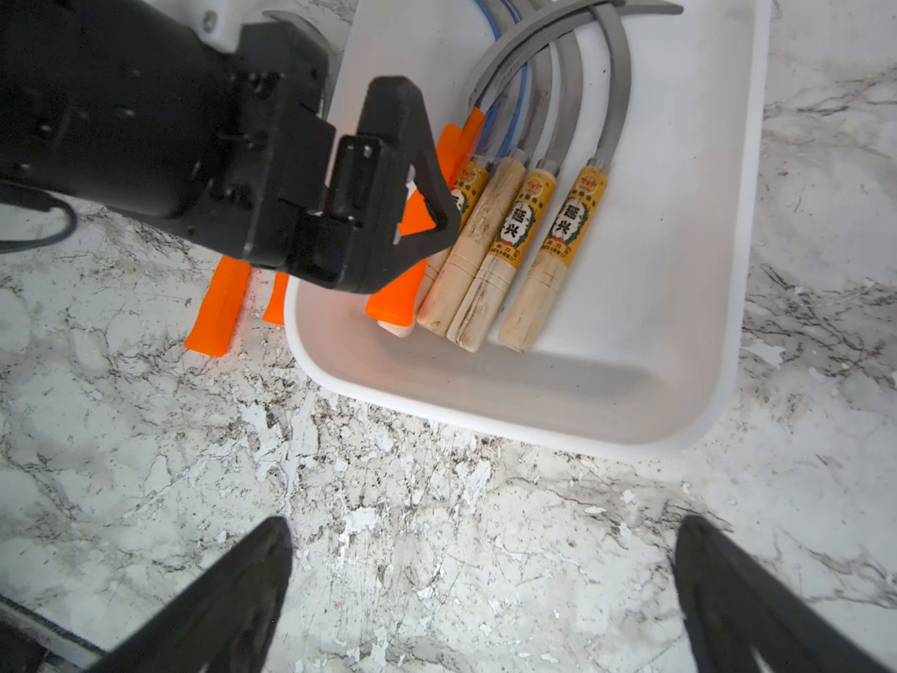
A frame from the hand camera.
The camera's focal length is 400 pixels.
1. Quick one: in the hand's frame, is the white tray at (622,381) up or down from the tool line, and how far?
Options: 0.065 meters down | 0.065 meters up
0.065 meters down
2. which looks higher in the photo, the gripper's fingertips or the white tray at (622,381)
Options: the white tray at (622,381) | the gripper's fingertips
the white tray at (622,381)
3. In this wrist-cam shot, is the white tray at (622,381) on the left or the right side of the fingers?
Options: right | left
right
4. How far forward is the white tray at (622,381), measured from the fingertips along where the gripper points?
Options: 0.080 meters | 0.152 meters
0.152 meters
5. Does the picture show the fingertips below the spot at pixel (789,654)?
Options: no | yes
no
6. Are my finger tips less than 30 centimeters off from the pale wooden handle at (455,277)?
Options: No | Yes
Yes
